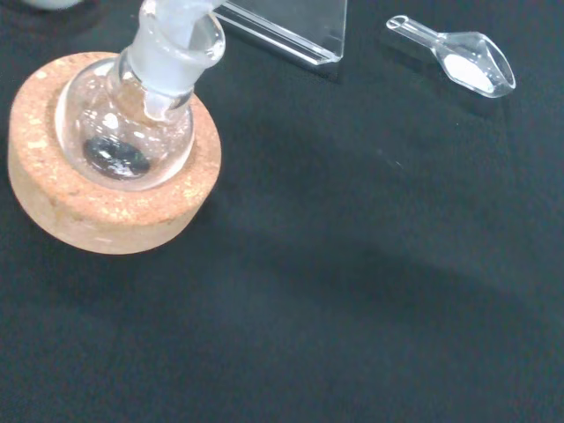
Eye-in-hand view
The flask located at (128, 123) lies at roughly 7.5 inches from the camera.
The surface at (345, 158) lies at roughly 11.8 inches from the camera.
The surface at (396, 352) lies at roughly 10.1 inches from the camera.
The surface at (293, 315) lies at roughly 9.5 inches from the camera.
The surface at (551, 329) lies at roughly 12.3 inches from the camera.
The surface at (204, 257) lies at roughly 9.2 inches from the camera.
